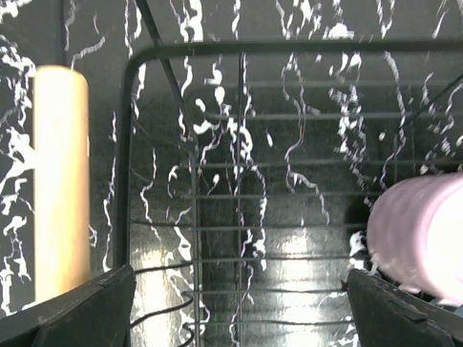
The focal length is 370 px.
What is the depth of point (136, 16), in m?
0.332
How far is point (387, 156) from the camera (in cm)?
33.6
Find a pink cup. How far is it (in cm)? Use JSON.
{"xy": [458, 237], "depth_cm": 22.6}
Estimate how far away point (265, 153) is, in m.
0.333
